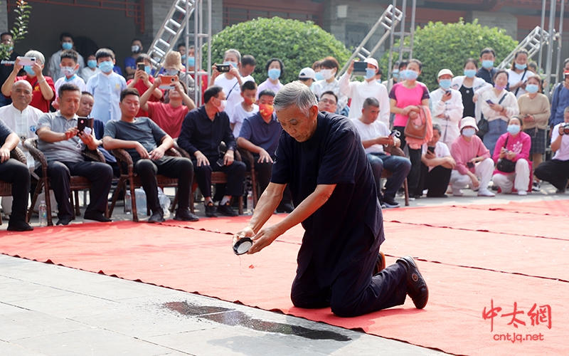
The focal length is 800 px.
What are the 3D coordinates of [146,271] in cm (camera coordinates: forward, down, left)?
(581, 68, 101)

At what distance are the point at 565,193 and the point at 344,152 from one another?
32.0 feet

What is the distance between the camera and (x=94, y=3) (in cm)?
1970

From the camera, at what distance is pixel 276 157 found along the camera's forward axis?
4.71 meters

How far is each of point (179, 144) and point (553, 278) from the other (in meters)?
5.23

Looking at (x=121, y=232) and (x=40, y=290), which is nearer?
(x=40, y=290)

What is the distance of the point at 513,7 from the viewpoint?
27.7 m

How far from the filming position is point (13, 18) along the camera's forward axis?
18.1m

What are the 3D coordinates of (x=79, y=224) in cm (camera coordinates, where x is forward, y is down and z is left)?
(838, 49, 215)

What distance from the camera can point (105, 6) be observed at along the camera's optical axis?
19.9 metres

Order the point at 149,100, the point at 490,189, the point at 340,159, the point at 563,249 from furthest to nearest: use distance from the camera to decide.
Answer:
1. the point at 490,189
2. the point at 149,100
3. the point at 563,249
4. the point at 340,159

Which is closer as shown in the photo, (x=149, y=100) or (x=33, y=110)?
(x=33, y=110)

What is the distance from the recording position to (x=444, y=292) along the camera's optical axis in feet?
16.8

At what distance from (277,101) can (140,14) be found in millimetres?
16598

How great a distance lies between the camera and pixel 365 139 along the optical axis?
10.6 m

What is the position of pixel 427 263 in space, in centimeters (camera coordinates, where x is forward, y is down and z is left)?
(629, 67, -112)

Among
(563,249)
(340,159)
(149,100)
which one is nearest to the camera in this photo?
(340,159)

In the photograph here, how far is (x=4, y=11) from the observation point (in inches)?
671

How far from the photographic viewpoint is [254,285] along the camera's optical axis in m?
5.32

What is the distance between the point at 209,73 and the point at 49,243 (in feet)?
15.3

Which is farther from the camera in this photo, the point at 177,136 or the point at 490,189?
the point at 490,189

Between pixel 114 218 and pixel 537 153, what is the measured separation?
25.2 feet

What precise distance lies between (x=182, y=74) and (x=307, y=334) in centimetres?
814
